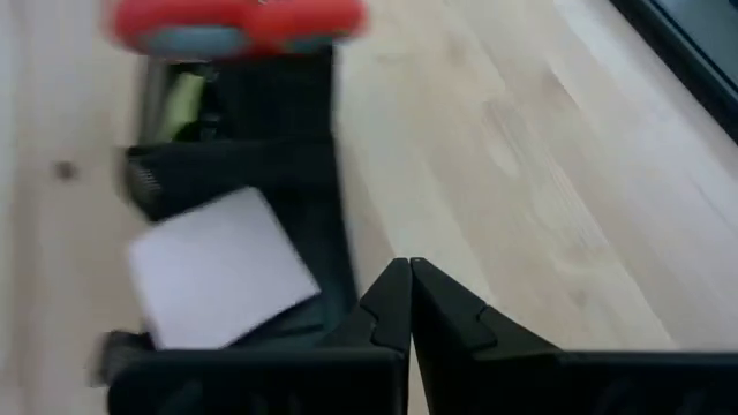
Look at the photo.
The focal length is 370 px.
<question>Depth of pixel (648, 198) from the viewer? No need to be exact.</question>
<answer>Roughly 10 in</answer>
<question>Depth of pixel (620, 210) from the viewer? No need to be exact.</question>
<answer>Roughly 10 in</answer>
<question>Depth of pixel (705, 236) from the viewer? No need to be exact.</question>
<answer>Roughly 10 in</answer>
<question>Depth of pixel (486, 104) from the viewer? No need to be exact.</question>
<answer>Roughly 11 in</answer>
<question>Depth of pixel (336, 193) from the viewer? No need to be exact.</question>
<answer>Roughly 9 in</answer>
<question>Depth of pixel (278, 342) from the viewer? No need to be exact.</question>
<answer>Roughly 7 in</answer>
